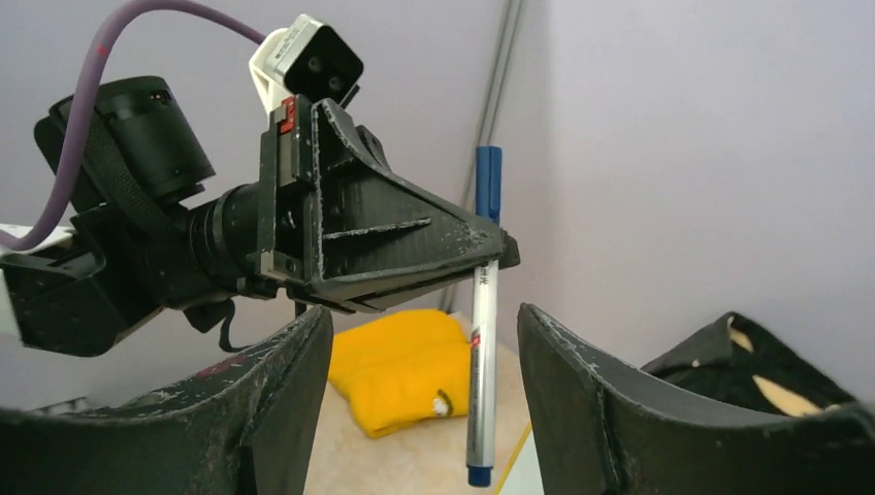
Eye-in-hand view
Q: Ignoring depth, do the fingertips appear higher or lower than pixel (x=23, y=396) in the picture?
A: higher
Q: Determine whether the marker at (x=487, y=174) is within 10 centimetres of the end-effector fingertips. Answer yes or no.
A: yes
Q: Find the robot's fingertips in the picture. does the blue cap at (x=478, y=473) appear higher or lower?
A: lower
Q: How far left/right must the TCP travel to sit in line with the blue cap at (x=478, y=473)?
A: 1.8 centimetres right
